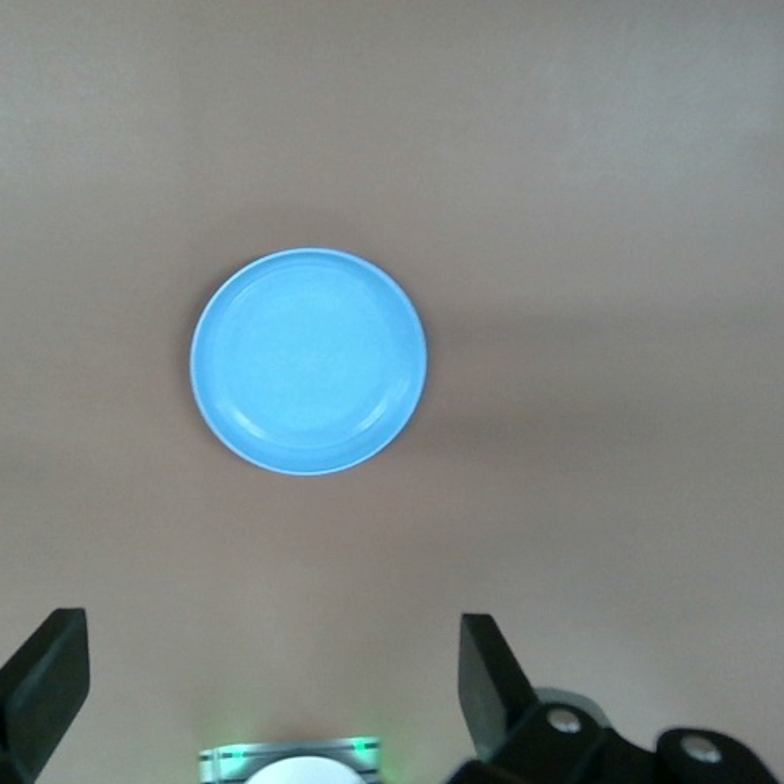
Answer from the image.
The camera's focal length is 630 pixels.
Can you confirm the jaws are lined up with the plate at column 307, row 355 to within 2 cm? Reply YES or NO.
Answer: NO
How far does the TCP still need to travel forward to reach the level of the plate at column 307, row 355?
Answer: about 391 mm
